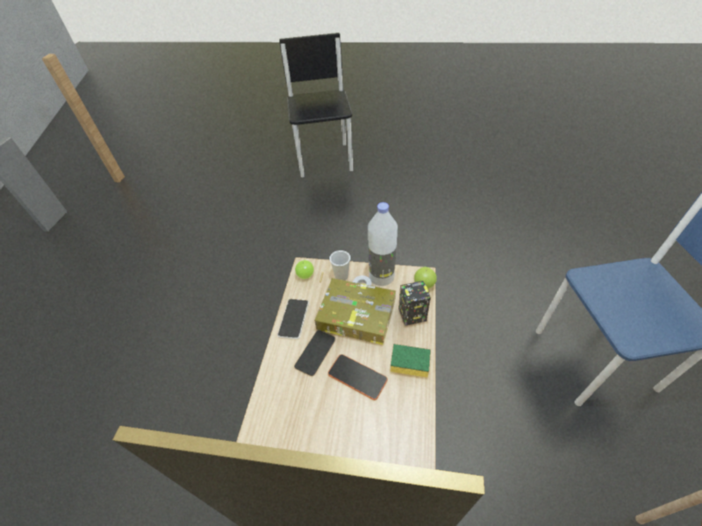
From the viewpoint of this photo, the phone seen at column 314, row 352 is 116.0 centimeters away.
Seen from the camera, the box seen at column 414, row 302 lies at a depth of 113.4 centimeters.
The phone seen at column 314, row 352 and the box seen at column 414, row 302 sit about 32.8 centimeters from each other.
